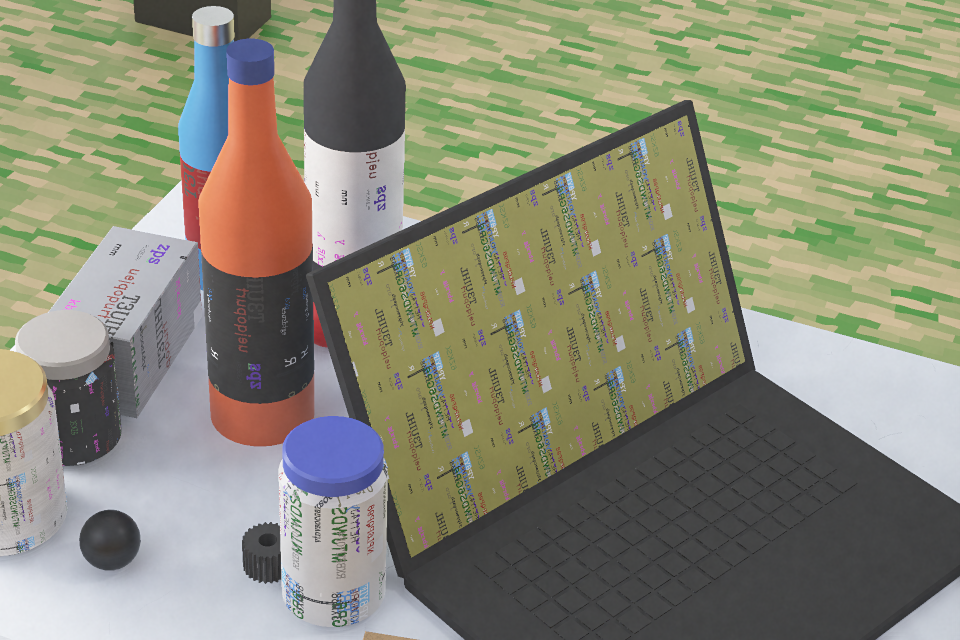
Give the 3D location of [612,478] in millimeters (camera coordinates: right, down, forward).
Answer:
(93, 111, 1315)

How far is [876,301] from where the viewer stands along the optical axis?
300.1 centimetres

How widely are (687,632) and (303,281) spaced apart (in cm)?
34.8

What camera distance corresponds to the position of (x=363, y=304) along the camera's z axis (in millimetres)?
1194

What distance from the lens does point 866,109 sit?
11.422ft

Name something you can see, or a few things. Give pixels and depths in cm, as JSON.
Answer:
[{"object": "gear", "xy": [262, 553], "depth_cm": 122.5}]

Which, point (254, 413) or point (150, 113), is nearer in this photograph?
point (254, 413)

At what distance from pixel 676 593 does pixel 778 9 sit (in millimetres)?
2720

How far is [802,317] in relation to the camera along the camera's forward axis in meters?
2.959

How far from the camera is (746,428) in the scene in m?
1.365

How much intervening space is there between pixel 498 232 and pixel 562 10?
2547 mm

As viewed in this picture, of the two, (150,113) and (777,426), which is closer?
(777,426)

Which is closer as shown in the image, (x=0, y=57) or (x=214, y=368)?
(x=214, y=368)

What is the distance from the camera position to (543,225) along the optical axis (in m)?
1.281

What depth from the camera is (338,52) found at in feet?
4.436

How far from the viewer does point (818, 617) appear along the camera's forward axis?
1.217 meters

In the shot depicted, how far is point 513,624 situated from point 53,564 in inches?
12.14

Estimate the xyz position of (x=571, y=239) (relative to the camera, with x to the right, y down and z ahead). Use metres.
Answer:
(0.063, -0.056, 1.298)
